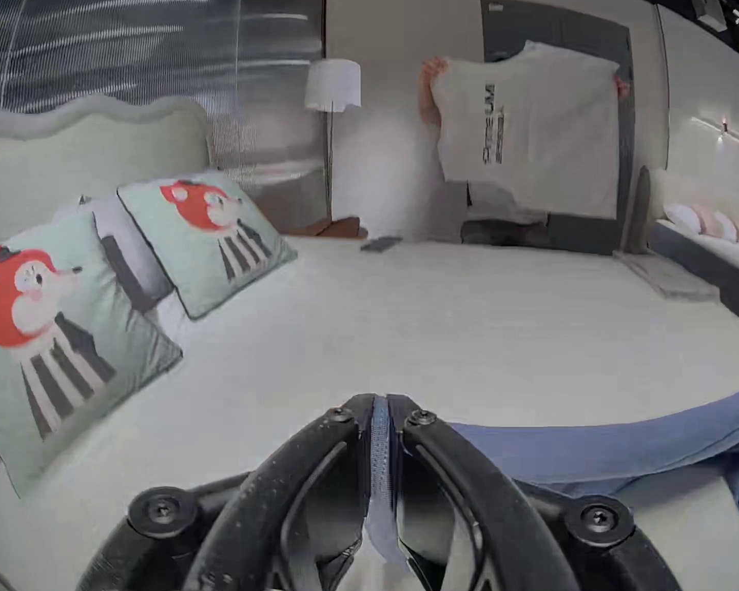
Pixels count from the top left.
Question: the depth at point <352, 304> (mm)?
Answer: 619 millimeters.

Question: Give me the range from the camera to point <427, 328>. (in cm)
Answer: 52.3 centimeters.

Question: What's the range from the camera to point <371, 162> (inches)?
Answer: 89.0 inches.

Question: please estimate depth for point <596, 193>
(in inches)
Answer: 27.9 inches.

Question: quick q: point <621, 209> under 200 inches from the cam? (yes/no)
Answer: Yes.

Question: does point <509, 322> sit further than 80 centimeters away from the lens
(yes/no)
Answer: No.

